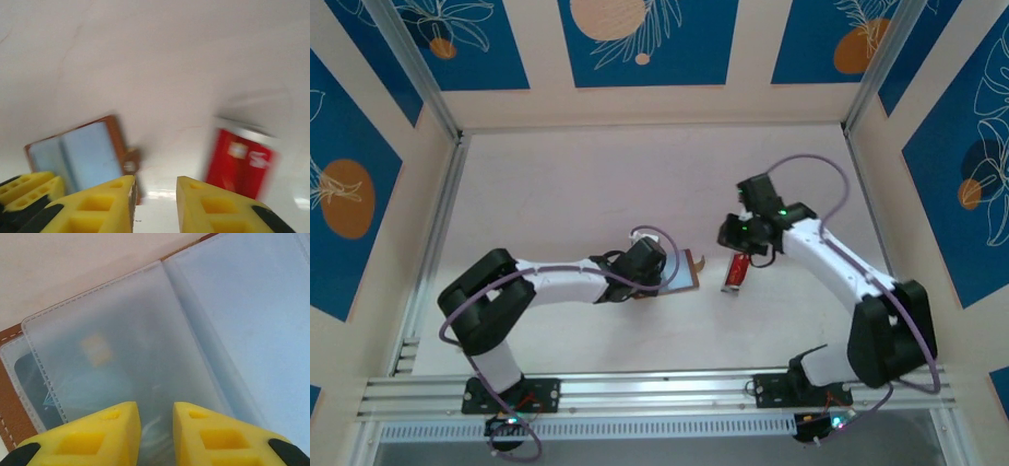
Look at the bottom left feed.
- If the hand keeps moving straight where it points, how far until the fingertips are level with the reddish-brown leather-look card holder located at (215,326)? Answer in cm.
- 3.2 cm.
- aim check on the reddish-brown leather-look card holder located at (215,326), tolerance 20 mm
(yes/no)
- No.
